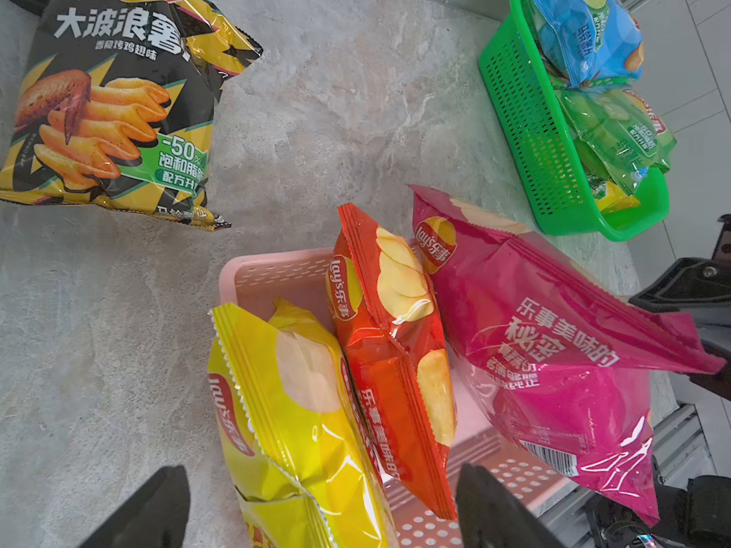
What direction, left or right, puts the gripper in line with the glossy yellow chip bag at (286, 438)? Left
Left or right: where is the black crinkly chip bag at (113, 100) relative to the jaws? Left
How far must the jaws travel forward to reach the level of the glossy yellow chip bag at (286, 438)? 42 mm
